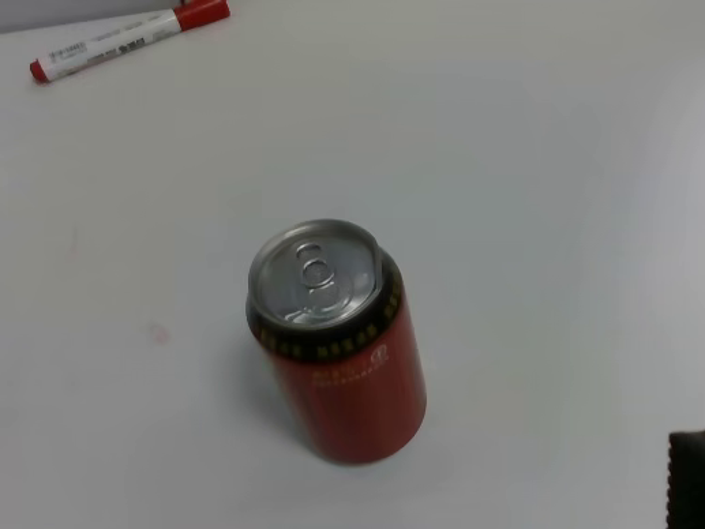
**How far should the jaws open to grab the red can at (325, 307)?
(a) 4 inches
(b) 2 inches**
(b)

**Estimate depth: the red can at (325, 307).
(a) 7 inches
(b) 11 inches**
(b)

